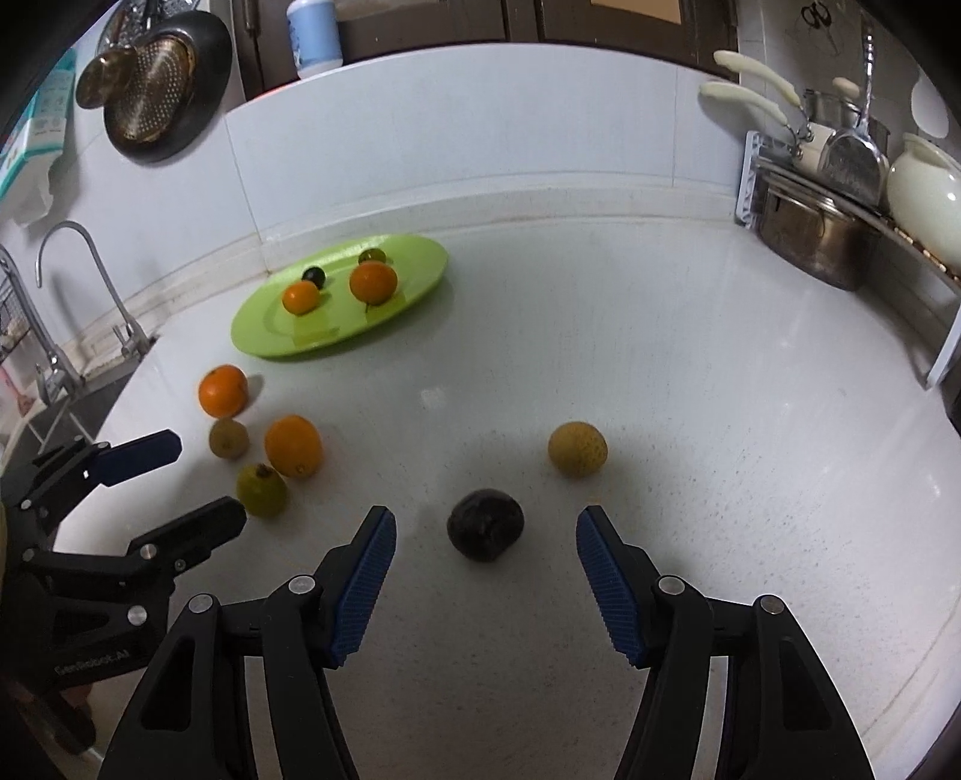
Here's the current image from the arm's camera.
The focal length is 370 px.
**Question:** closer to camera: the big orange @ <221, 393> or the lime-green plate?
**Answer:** big orange

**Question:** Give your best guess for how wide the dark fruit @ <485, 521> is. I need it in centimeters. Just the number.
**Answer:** 3.0

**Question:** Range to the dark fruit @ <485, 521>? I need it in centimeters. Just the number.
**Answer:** 13.7

